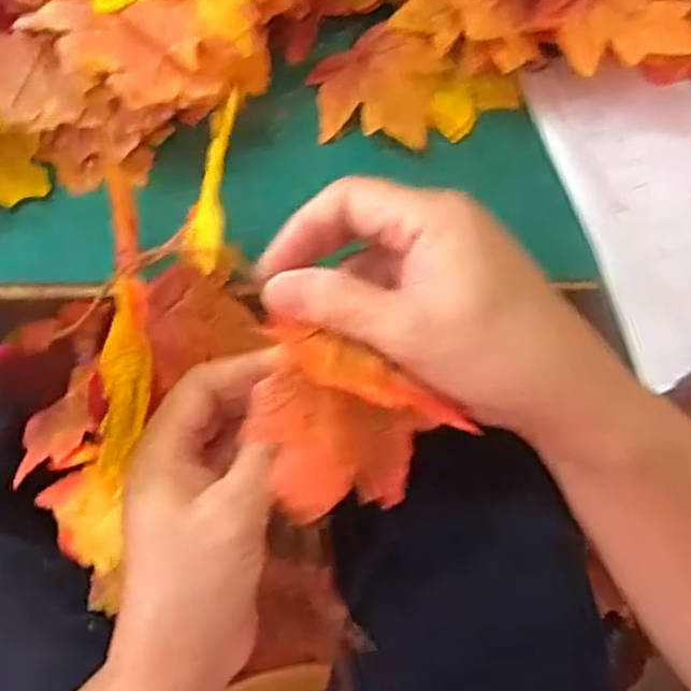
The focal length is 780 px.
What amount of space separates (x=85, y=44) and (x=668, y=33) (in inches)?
13.08

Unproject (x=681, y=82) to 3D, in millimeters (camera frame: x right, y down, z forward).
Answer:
(206, -170, 521)

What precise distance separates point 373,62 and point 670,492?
0.284m

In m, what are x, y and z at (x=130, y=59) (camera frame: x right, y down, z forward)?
(-0.116, -0.155, 0.393)

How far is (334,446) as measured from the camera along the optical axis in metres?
0.306

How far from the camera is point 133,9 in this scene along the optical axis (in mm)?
389

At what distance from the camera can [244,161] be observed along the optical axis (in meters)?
0.464

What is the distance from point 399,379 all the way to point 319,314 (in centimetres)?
3.6

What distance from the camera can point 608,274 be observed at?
46.6 centimetres

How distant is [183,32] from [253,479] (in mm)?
238

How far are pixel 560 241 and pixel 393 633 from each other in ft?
1.067

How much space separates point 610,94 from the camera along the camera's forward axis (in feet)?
1.698

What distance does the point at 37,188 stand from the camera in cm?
41.5

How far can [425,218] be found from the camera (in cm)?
29.1

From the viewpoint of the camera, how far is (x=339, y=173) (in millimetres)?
466

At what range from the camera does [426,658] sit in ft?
2.070

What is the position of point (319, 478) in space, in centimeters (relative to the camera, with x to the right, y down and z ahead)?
(-1.2, 4.7, 30.4)

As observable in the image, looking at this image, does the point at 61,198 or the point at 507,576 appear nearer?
the point at 61,198

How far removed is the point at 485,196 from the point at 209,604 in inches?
11.22
